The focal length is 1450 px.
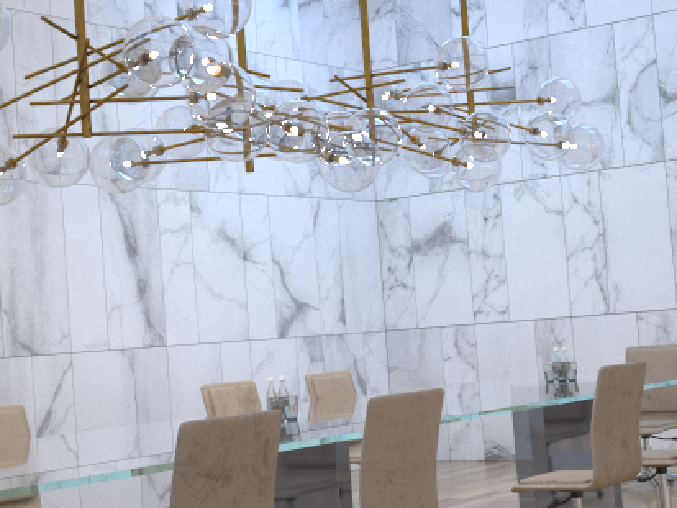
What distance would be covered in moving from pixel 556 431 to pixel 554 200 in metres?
4.13

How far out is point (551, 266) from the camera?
12822mm

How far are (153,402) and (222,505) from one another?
6759 millimetres

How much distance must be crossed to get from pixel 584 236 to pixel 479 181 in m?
4.80

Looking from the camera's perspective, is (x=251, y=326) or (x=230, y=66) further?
(x=251, y=326)

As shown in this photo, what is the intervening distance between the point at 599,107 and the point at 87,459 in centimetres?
808

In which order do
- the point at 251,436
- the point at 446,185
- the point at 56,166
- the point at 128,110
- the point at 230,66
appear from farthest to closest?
1. the point at 446,185
2. the point at 128,110
3. the point at 56,166
4. the point at 230,66
5. the point at 251,436

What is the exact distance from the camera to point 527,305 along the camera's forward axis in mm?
12968

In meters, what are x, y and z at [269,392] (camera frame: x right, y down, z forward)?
(-0.33, 0.67, 7.07)

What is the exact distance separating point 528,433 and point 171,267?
3704mm

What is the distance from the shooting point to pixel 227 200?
40.1ft

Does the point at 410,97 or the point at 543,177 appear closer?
the point at 410,97

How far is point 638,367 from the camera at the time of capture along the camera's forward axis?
705 cm

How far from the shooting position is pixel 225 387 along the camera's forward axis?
880cm

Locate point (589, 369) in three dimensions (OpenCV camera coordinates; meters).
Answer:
(2.18, 1.01, 12.59)

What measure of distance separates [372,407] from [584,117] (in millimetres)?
7802

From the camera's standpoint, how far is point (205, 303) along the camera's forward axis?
39.1ft

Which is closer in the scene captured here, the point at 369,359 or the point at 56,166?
the point at 56,166

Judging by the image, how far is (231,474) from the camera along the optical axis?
15.4ft

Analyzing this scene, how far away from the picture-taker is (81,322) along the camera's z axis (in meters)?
10.8

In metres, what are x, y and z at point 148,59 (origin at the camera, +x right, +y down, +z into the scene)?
(-0.73, -0.74, 5.59)

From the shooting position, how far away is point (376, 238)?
45.7ft

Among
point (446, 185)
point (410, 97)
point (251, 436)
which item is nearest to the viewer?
point (251, 436)
